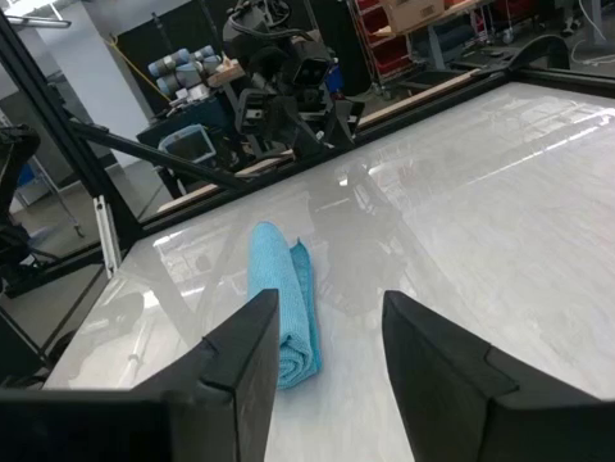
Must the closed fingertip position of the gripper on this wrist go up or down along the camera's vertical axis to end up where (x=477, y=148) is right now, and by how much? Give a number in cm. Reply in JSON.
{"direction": "up", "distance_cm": 12.3}

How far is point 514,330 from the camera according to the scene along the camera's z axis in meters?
0.28

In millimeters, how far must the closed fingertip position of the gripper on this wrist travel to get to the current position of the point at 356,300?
264

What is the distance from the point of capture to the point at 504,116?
1.921 feet

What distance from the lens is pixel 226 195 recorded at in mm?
748

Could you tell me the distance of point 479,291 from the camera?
1.045 ft

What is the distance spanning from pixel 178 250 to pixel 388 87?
10.461ft

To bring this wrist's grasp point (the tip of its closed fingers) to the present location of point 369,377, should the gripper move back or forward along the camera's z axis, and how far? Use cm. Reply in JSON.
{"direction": "forward", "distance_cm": 17.9}

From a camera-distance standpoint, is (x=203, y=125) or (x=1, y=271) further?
(x=203, y=125)

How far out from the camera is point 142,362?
1.356ft

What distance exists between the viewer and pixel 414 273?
1.207ft

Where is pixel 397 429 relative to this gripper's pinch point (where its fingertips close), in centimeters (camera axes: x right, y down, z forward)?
(4.7, 9.9, 13.9)

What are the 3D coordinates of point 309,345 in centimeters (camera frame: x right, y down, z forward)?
(0.1, 8.1, 29.4)

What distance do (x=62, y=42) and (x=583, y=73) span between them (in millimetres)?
4787

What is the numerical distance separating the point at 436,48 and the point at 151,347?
298.2 centimetres

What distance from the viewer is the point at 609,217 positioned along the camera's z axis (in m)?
0.33

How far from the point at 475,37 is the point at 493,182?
3.48 metres

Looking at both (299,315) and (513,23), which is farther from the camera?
(513,23)

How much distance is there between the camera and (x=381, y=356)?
302 millimetres

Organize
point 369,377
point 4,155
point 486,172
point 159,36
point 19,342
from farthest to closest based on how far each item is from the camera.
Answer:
point 159,36
point 19,342
point 4,155
point 486,172
point 369,377

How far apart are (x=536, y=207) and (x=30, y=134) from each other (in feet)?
2.38

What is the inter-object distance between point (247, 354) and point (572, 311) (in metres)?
0.27

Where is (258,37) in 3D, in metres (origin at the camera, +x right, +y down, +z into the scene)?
(-0.065, -0.252, 0.541)

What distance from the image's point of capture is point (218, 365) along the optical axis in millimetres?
64

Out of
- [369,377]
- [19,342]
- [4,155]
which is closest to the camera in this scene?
[369,377]

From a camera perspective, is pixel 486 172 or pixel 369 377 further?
pixel 486 172

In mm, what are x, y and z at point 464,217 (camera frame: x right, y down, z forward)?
(153, -13, 411)
